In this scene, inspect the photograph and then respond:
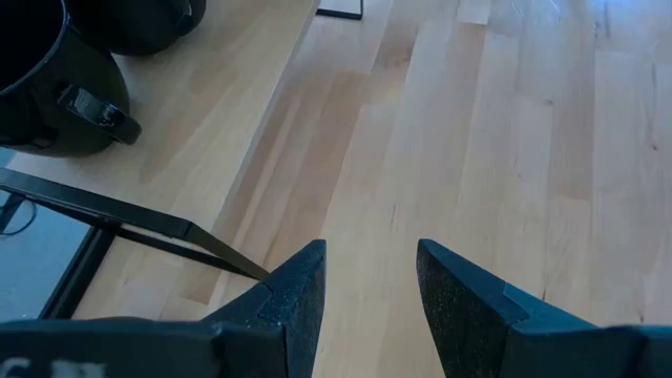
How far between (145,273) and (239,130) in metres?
0.233

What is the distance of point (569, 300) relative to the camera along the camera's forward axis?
0.338 m

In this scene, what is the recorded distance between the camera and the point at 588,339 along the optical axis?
42 millimetres

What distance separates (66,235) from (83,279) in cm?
6.2

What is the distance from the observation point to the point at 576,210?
0.372m

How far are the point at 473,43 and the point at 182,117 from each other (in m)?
0.403

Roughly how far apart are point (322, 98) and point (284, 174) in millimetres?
123

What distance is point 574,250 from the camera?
1.168ft

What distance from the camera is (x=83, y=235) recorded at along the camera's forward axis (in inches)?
15.79

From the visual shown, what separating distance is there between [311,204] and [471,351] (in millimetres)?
339

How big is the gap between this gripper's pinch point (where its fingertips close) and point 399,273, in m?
0.268

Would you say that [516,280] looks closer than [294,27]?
No

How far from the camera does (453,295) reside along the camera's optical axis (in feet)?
0.260

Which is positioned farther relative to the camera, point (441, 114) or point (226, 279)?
point (441, 114)

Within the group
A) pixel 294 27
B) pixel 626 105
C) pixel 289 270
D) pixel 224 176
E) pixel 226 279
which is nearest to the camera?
pixel 289 270

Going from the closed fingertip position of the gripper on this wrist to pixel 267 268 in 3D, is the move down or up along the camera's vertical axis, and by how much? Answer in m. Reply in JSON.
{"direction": "down", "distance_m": 0.065}

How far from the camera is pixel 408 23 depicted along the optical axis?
0.503 metres

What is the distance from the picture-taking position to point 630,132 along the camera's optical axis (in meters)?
0.402

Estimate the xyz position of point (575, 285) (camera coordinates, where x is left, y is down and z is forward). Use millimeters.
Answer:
(-242, 94, 343)

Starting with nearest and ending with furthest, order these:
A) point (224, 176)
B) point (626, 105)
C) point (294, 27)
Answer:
point (224, 176) < point (294, 27) < point (626, 105)

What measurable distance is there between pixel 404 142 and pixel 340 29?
0.708ft

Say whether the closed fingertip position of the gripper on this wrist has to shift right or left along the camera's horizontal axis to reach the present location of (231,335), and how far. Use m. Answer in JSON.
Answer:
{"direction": "left", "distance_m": 0.022}

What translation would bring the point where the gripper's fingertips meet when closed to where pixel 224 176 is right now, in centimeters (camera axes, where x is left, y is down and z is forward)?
(9.7, -3.1, 14.7)

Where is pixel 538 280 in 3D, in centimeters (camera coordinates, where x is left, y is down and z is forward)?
(-20.5, 9.1, 34.8)

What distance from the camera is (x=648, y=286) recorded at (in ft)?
1.105

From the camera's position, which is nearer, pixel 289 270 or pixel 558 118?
pixel 289 270

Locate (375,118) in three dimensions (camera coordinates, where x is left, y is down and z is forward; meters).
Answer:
(-0.047, -0.097, 0.443)
